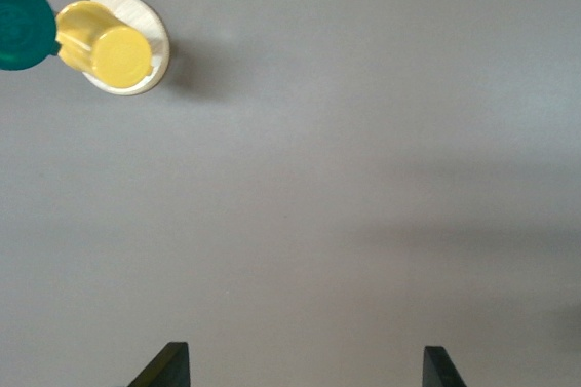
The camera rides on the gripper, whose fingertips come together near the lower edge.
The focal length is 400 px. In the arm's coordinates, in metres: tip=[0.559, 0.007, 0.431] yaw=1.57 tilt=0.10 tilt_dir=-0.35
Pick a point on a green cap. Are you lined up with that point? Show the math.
Green cap: at (28, 28)
Going straight down, the gripper lands at: (335, 205)
Gap right in the picture ≈ -0.215 m
Gap up in the picture ≈ 0.179 m
Picture right, in the arm's axes = (cos(yaw), sin(yaw)) = (cos(1.57), sin(1.57)) = (0.001, 1.000)
Picture up, in the arm's axes = (-sin(yaw), cos(yaw)) = (-1.000, 0.001)
Move = gap right · picture right + gap up · picture up = -0.215 · (0.001, 1.000) + 0.179 · (-1.000, 0.001) = (-0.179, -0.215) m
New position = tip + move = (0.559, 0.007) + (-0.179, -0.215) = (0.380, -0.208) m
Length of the move = √((-0.179)² + (-0.215)²) = 0.280 m
Lined up (within 0.02 m)? 0.280 ≥ 0.02, so no
